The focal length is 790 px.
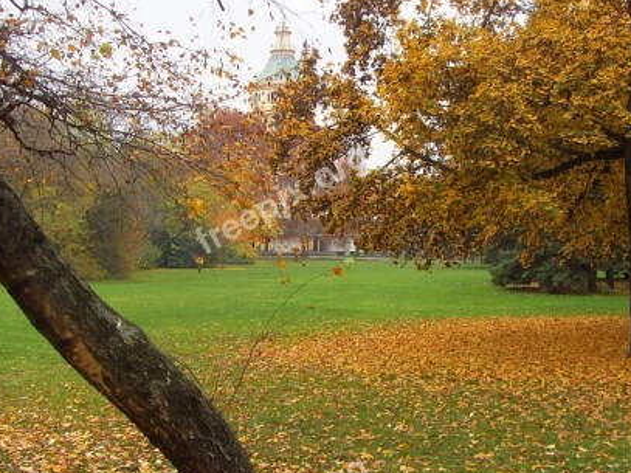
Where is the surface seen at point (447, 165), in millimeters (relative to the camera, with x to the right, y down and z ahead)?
(2021, -1091, 12082)

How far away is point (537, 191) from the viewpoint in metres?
10.8

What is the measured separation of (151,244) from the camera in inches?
1968

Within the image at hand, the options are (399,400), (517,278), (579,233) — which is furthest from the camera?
(517,278)

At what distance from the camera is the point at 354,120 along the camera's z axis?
38.9 ft

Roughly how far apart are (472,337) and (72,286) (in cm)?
1329

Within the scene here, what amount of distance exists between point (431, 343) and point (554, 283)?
17.0 meters

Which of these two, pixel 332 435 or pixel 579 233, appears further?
pixel 579 233

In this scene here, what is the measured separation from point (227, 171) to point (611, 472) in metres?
4.07

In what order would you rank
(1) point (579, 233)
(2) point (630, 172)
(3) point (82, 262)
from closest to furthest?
(2) point (630, 172) < (1) point (579, 233) < (3) point (82, 262)

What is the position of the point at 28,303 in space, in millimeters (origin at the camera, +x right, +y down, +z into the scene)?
(-1381, 322, 3808)

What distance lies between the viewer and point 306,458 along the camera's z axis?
7.05 m

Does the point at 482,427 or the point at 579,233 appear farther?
the point at 579,233

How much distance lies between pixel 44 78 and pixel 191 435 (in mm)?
2065

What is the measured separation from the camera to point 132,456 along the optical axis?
23.9 ft

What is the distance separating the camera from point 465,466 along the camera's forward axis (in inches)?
257

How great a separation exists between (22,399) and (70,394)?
0.62 meters

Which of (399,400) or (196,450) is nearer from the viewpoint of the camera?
(196,450)

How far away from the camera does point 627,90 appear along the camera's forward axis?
35.0 ft

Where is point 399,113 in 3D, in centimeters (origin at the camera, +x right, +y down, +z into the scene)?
(122, -178, 1150)

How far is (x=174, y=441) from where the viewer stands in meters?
4.04

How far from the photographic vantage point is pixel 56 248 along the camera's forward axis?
154 inches

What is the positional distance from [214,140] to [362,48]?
820 cm
